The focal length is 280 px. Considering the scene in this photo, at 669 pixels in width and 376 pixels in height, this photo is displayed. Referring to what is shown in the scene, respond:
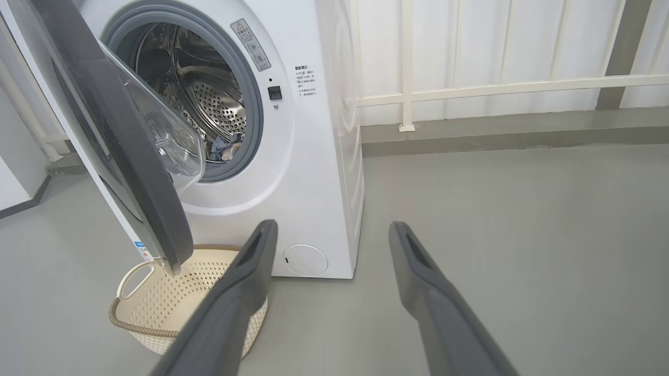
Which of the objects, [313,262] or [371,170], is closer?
[313,262]

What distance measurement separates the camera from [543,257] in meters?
0.650

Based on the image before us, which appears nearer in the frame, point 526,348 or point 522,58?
point 526,348

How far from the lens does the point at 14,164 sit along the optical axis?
1.270 meters

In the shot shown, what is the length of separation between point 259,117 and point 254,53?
106mm

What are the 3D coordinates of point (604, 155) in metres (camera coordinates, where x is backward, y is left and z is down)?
(-1.013, -0.971, -0.117)

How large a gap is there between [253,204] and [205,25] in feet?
1.077

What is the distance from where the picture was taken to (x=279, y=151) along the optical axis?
1.695ft

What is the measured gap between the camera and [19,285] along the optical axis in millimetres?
810

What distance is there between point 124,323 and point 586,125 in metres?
1.567

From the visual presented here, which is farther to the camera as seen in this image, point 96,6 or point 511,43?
point 511,43

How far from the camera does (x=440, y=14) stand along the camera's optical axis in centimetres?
103.6

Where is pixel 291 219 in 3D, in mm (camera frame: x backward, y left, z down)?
(-574, 87, 65)

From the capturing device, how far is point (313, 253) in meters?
0.613

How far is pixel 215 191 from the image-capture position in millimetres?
592

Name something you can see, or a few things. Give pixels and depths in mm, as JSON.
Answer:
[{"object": "washing machine", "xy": [313, 177], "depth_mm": 515}, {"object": "white railing", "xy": [474, 84], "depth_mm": 1138}, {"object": "basket", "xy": [175, 297], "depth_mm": 658}]

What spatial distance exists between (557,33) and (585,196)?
618 millimetres

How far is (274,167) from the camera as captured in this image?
0.535 meters
